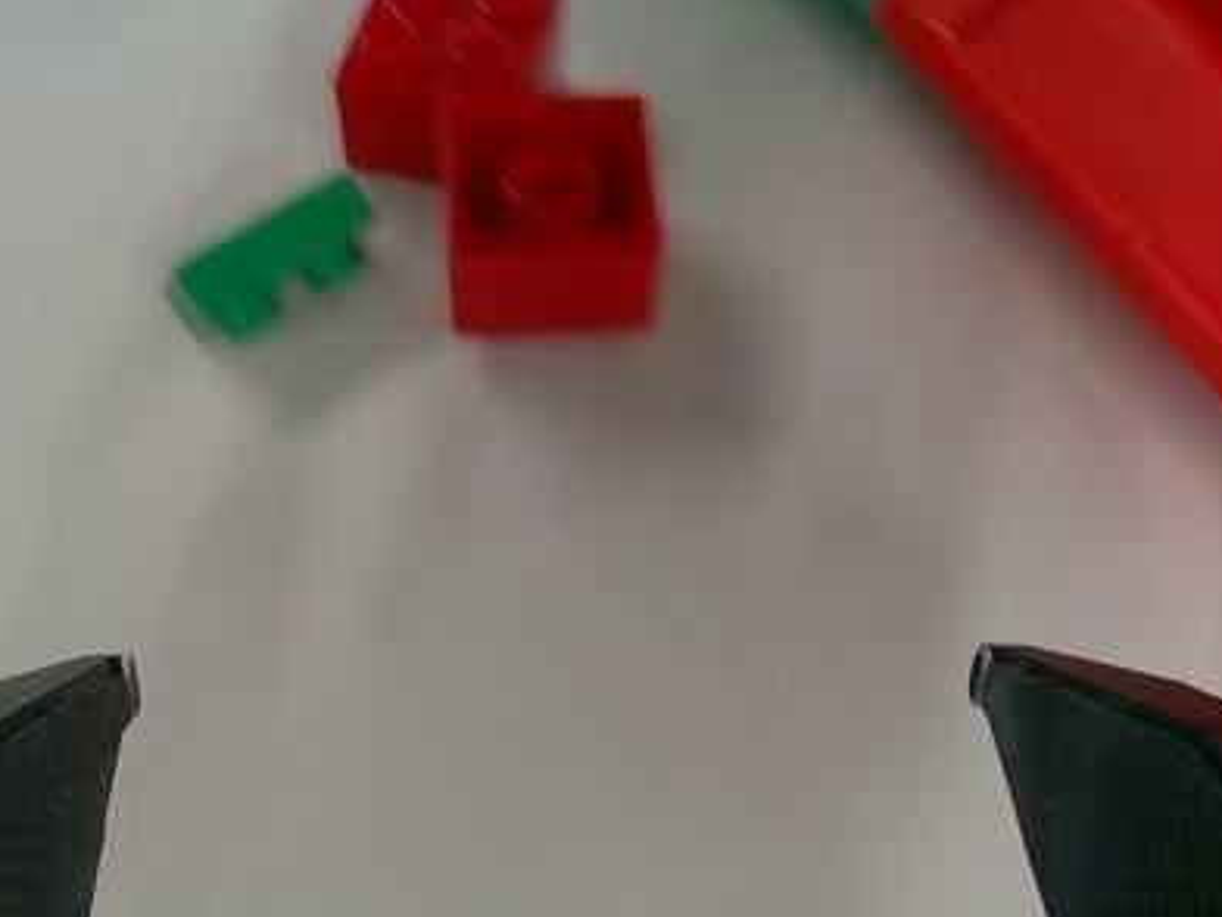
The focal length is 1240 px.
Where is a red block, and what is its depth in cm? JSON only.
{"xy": [447, 32], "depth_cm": 19.1}
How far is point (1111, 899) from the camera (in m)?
0.083
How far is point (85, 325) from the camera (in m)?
0.207
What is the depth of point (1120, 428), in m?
0.190
